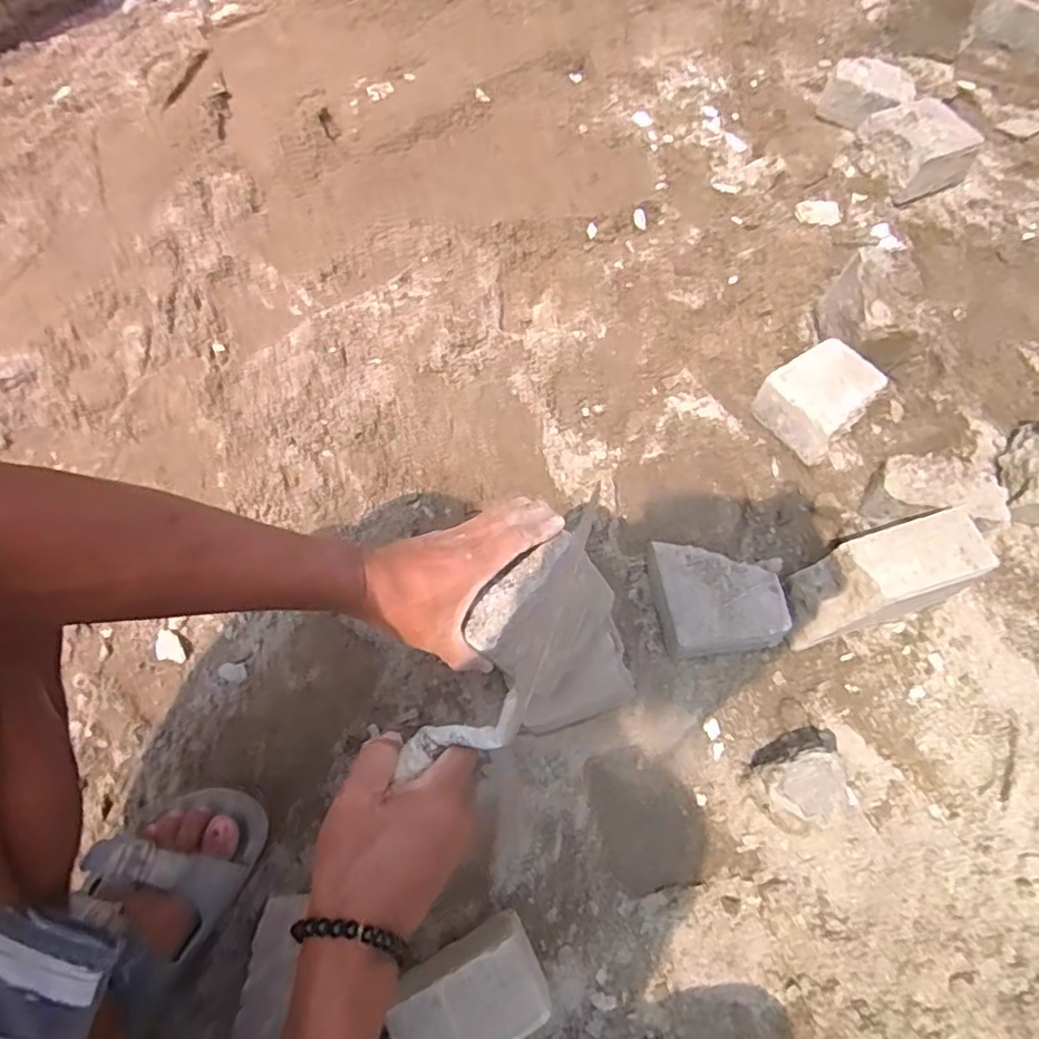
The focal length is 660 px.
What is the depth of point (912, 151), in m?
0.821
